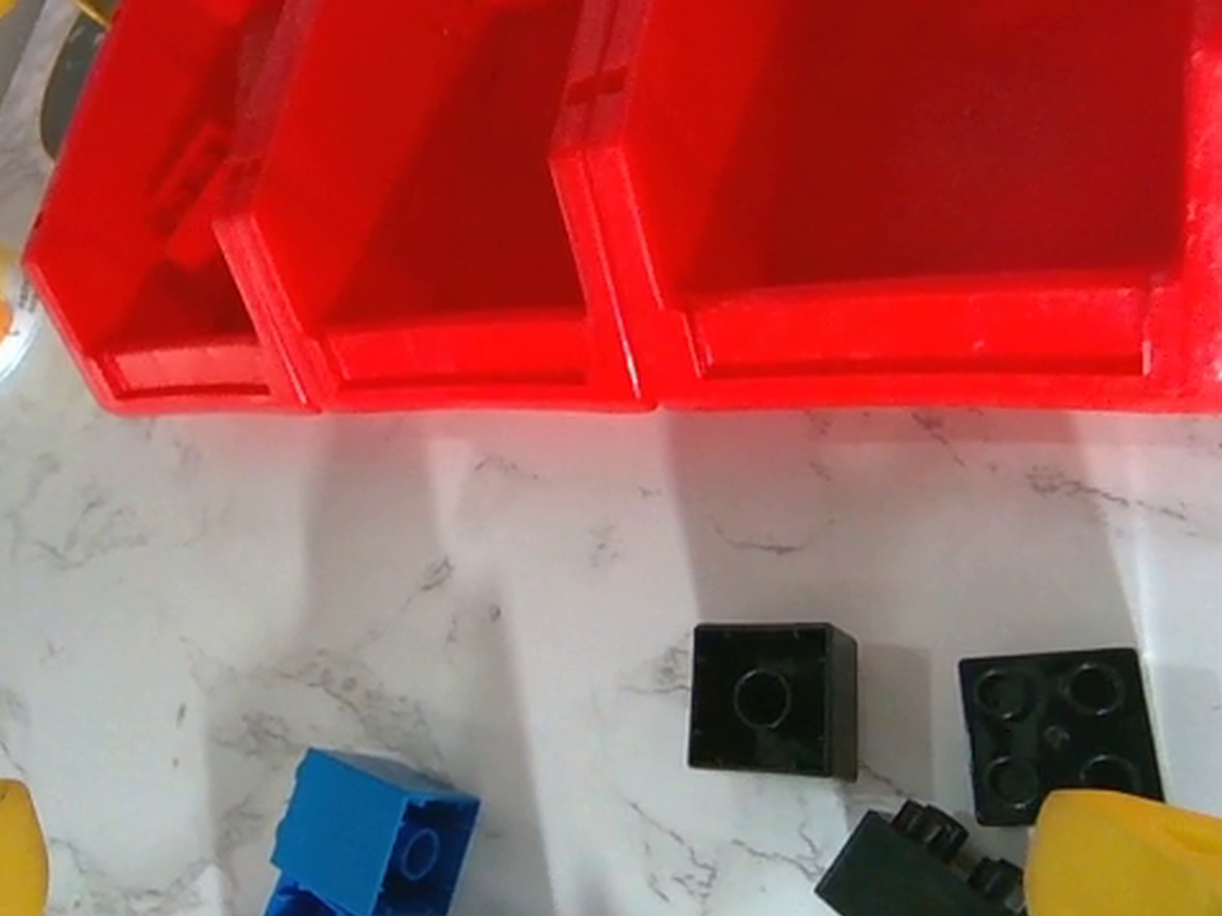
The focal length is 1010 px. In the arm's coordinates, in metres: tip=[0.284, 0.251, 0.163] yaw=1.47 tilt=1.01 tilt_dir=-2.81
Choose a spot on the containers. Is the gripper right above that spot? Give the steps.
Containers: pixel (659, 116)
Going straight down, the gripper lands at: (896, 888)
Error right in the picture ≈ -0.017 m
Error up in the picture ≈ 0.159 m
Picture right, in the arm's axes = (cos(yaw), sin(yaw)) = (cos(1.47), sin(1.47)) = (0.101, 0.995)
Picture up, in the arm's axes = (-sin(yaw), cos(yaw)) = (-0.995, 0.101)
Move = error right × picture right + error up × picture up = -0.017 × (0.101, 0.995) + 0.159 × (-0.995, 0.101) = (-0.160, -0.001) m
Target = tip + move = (0.284, 0.251) + (-0.160, -0.001) = (0.124, 0.250) m
Length of the move = √((-0.160)² + (-0.001)²) = 0.160 m
Lined up (within 0.02 m)? 0.160 ≥ 0.02, so no
